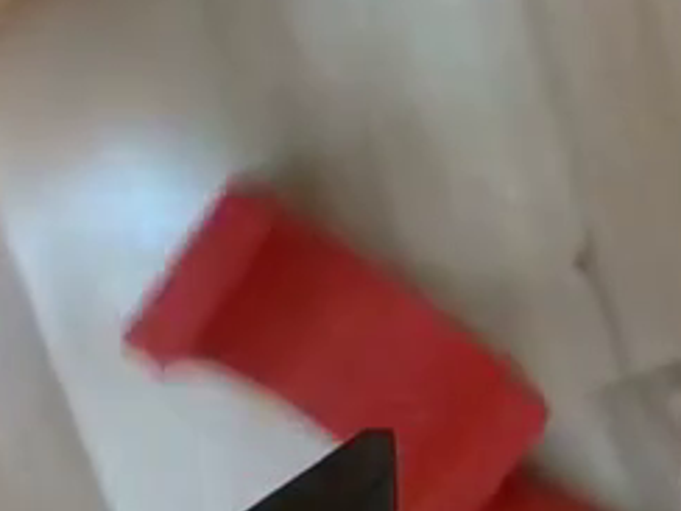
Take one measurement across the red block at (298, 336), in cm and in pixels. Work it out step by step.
True span ≈ 6.5 cm
Edges: (183, 255), (504, 482)
Span in pixels = √((504 - 183)² + (482 - 255)²) = 393 px
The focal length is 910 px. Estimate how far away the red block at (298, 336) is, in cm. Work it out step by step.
Depth = focal length · true span / span in pixels = 910 · 6.5 / 393 = 15.1 cm
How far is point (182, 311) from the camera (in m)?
0.14
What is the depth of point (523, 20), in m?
0.16
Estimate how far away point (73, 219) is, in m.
0.15
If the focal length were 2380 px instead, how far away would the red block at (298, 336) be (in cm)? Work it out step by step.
Depth = focal length · true span / span in pixels = 2380 · 6.5 / 393 = 39.4 cm
